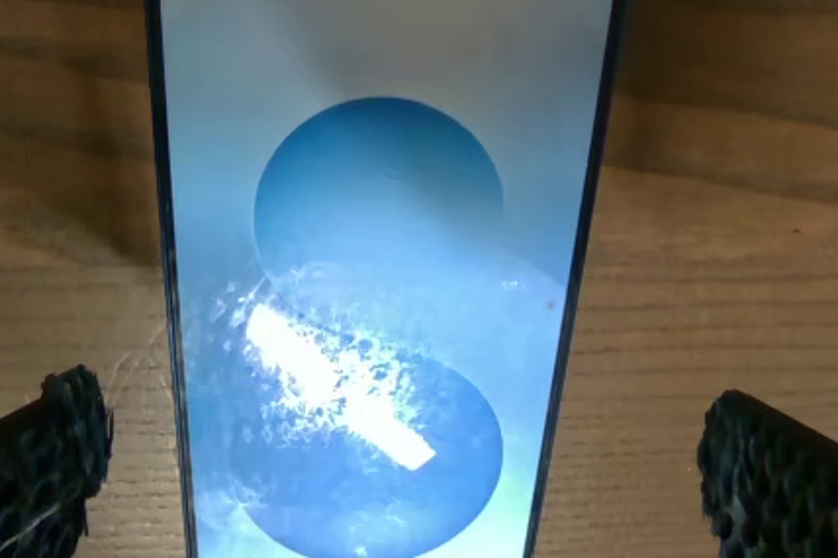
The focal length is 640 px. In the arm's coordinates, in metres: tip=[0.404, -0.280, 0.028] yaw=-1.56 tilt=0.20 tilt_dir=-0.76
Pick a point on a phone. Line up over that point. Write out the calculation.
Phone: at (384, 47)
Spot straight below the gripper: (380, 346)
Error right in the image ≈ 0.001 m
Error up in the image ≈ 0.054 m
Image right, in the arm's axes = (cos(yaw), sin(yaw)) = (cos(-1.56), sin(-1.56)) = (0.011, -1.000)
Image up, in the arm's axes = (-sin(yaw), cos(yaw)) = (1.000, 0.011)
Move = error right · image right + error up · image up = 0.001 · (0.011, -1.000) + 0.054 · (1.000, 0.011) = (0.054, 0.000) m
Target = tip + move = (0.404, -0.280) + (0.054, 0.000) = (0.458, -0.280) m
Distance to move = √(0.054² + 0.000²) = 0.054 m
Lined up before moving (within 0.02 m)? 0.054 ≥ 0.02, so no
